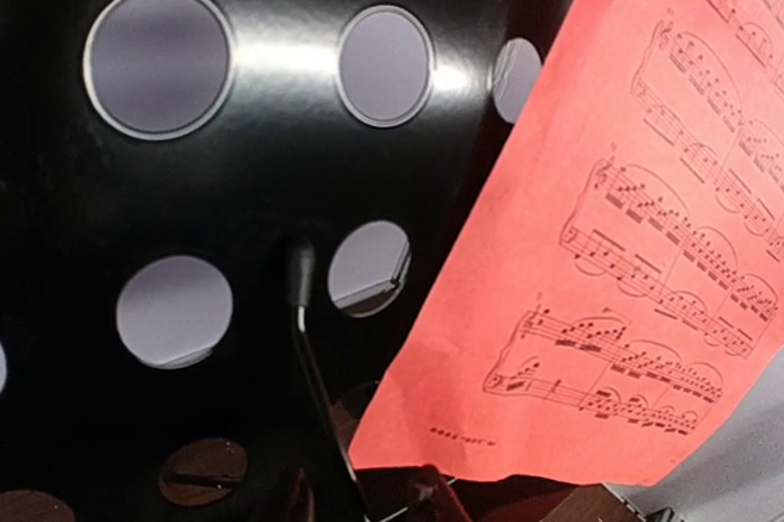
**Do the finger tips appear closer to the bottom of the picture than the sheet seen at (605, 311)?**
yes

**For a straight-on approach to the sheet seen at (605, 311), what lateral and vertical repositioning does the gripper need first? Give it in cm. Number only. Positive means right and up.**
[+7.4, +1.5]

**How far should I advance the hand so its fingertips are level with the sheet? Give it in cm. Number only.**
4.6

